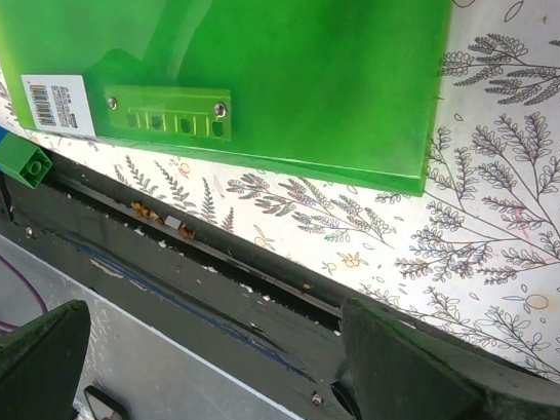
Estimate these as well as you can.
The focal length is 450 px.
Relative to the gripper, how far over to the left or right is the green folder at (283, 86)?
=> right by 36 mm
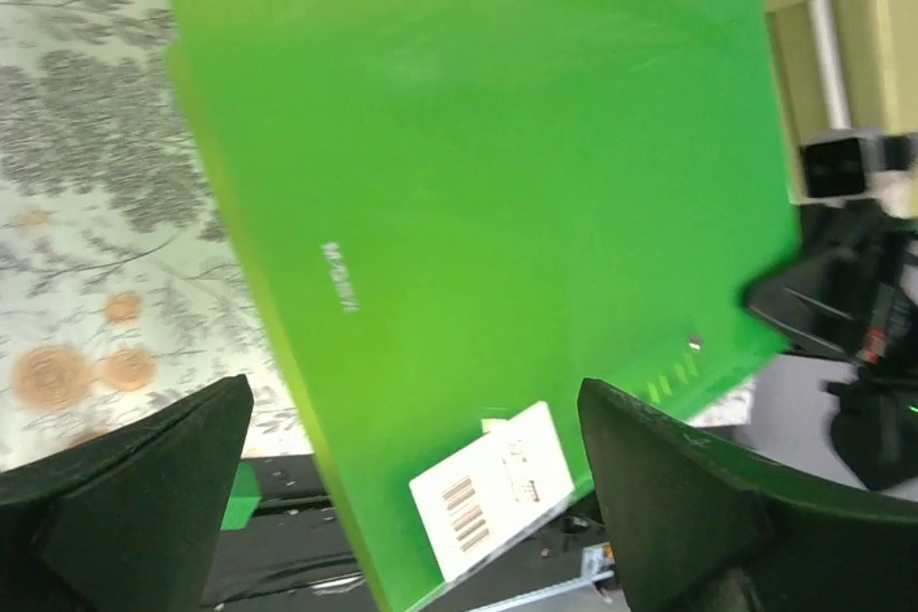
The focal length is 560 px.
Relative to the gripper, how far over to the left or right is the green folder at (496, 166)?
=> right by 31 mm
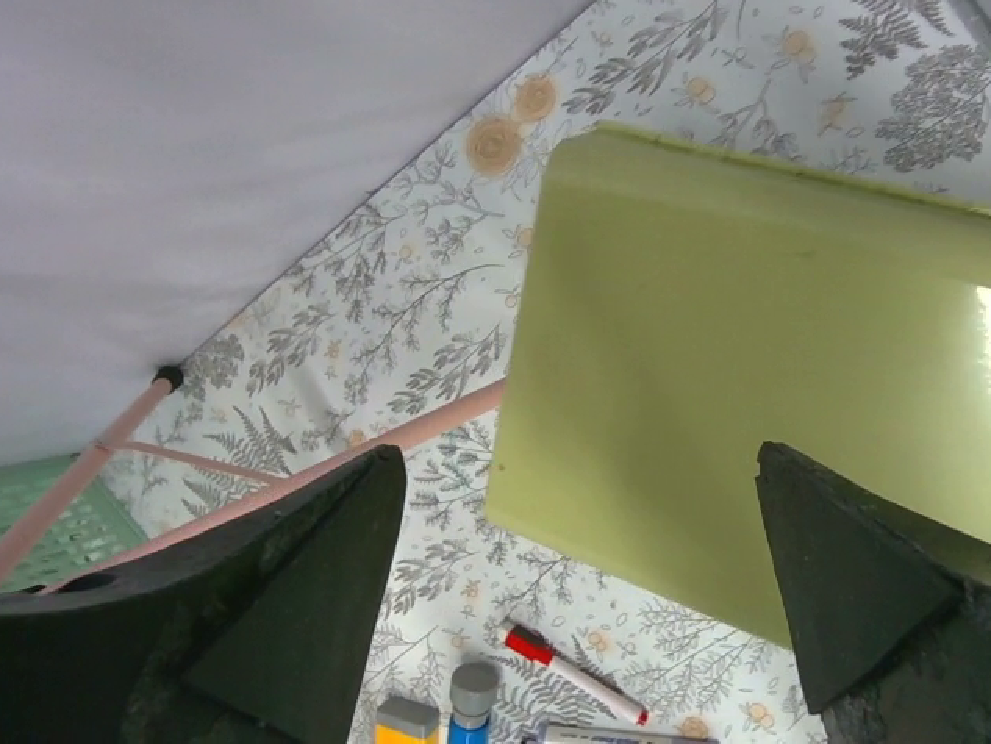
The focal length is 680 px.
Relative to the gripper, how far over to the left or right is the red-capped marker?
=> left by 39 mm
